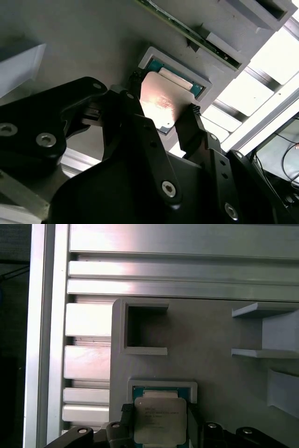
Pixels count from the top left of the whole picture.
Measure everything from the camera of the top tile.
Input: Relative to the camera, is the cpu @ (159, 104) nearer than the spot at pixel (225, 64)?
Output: no
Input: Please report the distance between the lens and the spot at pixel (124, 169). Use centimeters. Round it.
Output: 7 centimeters
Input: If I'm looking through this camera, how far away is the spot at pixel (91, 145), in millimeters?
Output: 191 millimeters
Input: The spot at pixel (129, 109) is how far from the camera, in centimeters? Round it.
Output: 10 centimeters
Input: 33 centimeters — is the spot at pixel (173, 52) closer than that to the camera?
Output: yes
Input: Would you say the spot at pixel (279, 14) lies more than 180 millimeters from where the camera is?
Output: no
